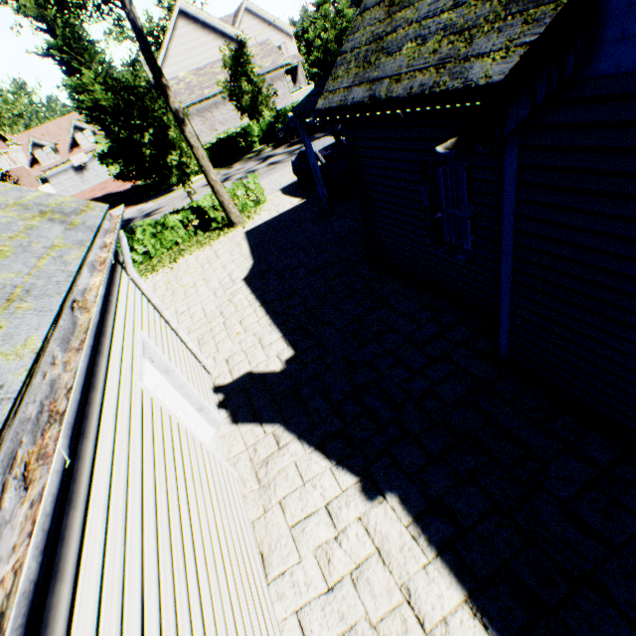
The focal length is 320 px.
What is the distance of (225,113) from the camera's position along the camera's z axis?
1175 inches

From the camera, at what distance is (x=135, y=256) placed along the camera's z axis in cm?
1376

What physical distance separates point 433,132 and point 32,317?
4904 millimetres

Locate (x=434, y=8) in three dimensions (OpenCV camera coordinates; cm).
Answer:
(153, -405, 416)

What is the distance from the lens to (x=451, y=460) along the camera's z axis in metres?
3.94

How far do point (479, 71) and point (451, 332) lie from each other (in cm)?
361

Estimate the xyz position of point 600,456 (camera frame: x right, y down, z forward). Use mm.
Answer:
(3094, 1517, 3480)

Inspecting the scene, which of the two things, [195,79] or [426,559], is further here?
[195,79]

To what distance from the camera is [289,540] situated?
12.7 ft

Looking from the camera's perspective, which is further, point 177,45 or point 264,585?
point 177,45

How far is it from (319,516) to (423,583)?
4.31ft

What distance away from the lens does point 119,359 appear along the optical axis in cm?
331

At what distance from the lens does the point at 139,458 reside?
263 centimetres

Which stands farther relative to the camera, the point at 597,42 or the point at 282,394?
the point at 282,394

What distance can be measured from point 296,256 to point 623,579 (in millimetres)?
8696

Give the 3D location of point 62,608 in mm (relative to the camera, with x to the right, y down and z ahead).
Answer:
(-1142, 1297, 1419)

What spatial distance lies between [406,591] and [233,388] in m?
4.19

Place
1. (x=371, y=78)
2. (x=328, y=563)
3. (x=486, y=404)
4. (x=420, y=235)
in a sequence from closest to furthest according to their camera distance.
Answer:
(x=328, y=563) < (x=486, y=404) < (x=371, y=78) < (x=420, y=235)

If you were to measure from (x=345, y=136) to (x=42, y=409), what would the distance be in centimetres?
653

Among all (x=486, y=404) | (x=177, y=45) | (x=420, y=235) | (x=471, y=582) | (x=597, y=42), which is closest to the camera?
(x=597, y=42)

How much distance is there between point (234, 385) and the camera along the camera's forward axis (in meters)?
6.27

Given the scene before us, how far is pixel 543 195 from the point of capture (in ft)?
9.59

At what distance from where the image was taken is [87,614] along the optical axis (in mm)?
1512
